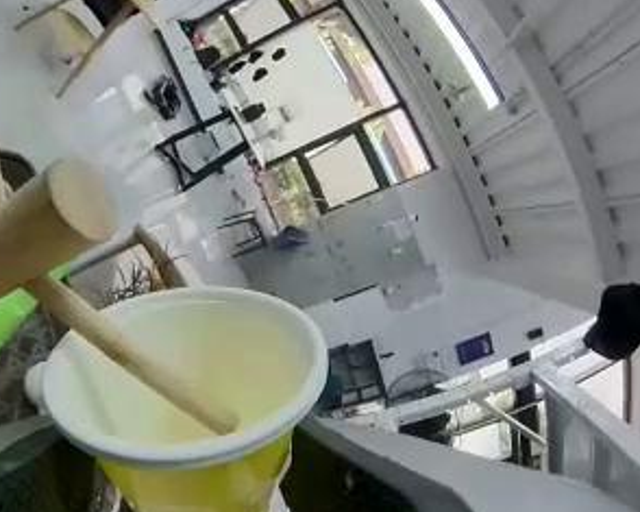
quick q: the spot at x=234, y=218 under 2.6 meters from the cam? No.
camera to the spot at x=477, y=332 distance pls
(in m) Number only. 4.11
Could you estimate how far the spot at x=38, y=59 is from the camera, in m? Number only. 1.39
